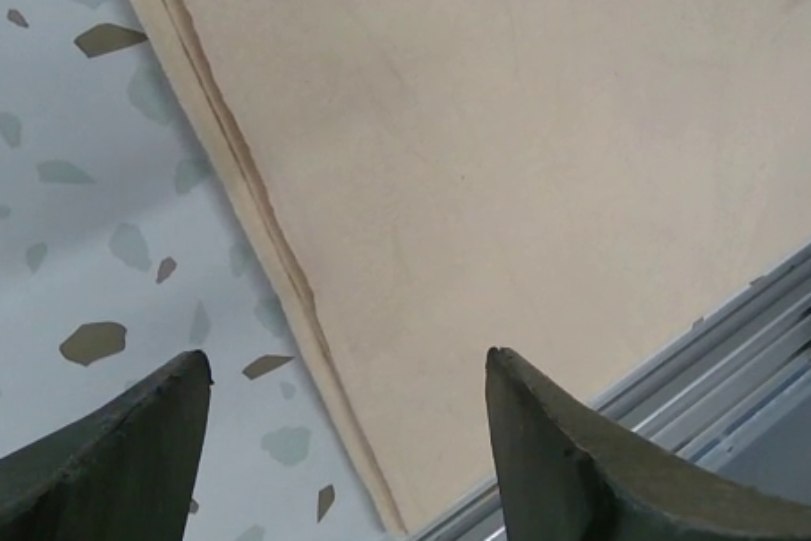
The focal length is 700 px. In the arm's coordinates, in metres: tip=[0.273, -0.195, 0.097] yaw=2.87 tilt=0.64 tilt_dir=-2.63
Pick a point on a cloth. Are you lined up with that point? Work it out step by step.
Cloth: pixel (509, 88)
Spot straight below the gripper: (228, 222)
Offset right in the image ≈ 0.107 m
Offset up in the image ≈ 0.033 m
Image right, in the arm's axes = (cos(yaw), sin(yaw)) = (cos(2.87), sin(2.87)) = (-0.963, 0.268)
Image up, in the arm's axes = (-sin(yaw), cos(yaw)) = (-0.268, -0.963)
Move = offset right * image right + offset up * image up = 0.107 * (-0.963, 0.268) + 0.033 * (-0.268, -0.963) = (-0.112, -0.003) m
Goal = tip + move = (0.273, -0.195) + (-0.112, -0.003) = (0.161, -0.198) m
Length of the move = sqrt((-0.112)^2 + (-0.003)^2) = 0.112 m
Lined up (within 0.02 m)? 0.112 >= 0.02, so no
